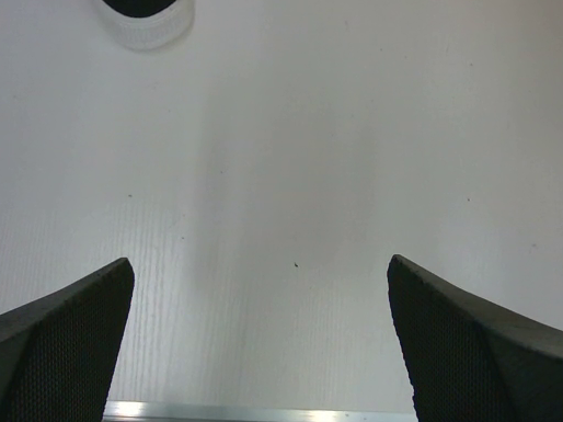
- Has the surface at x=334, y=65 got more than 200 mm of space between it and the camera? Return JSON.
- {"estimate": true}
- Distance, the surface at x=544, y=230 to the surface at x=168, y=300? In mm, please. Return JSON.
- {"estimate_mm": 377}
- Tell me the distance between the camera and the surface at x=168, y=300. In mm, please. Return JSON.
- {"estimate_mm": 373}
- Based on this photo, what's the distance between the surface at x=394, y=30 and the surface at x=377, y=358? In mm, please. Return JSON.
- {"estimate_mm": 320}
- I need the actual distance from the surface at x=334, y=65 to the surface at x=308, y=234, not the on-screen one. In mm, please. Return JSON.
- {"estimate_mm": 165}
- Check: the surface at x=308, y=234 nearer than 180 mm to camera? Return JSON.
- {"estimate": false}
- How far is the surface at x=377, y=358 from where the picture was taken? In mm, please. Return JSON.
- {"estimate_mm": 402}
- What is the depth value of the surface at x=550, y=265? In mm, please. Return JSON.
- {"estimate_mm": 440}
